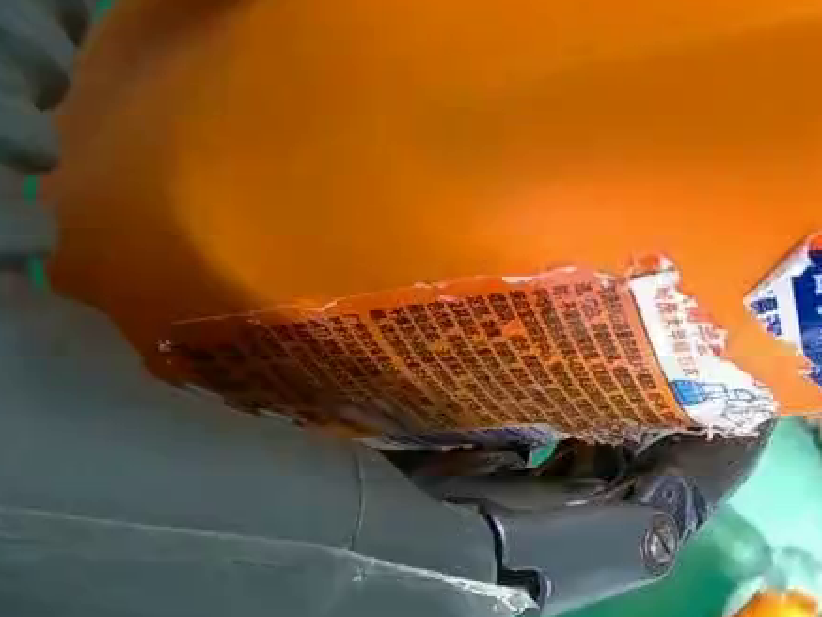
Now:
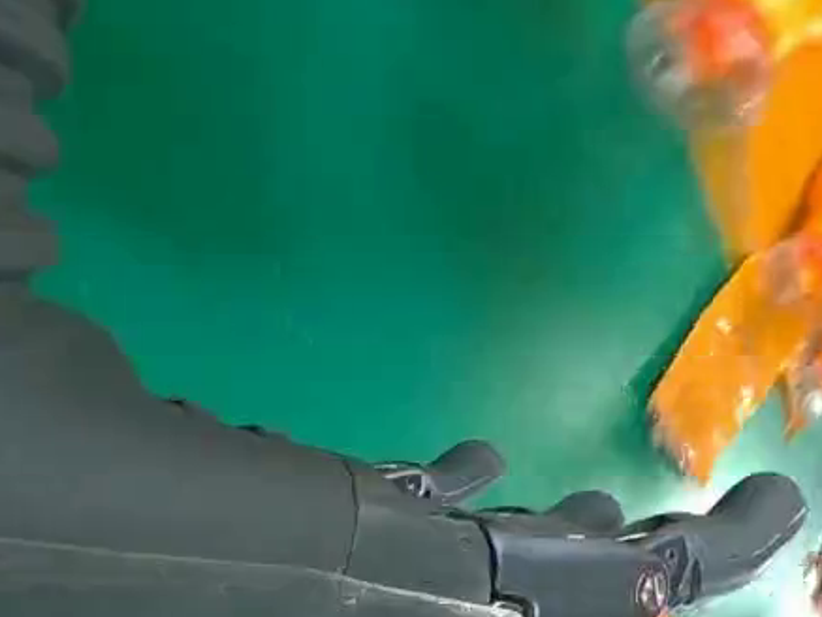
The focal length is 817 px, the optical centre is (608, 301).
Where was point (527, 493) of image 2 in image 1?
hidden
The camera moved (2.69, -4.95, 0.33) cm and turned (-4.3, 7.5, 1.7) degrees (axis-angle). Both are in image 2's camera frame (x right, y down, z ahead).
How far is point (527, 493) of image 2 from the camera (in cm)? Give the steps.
Same point in image 1: hidden, so can't triangulate
Estimated depth ≈ 41.2 cm
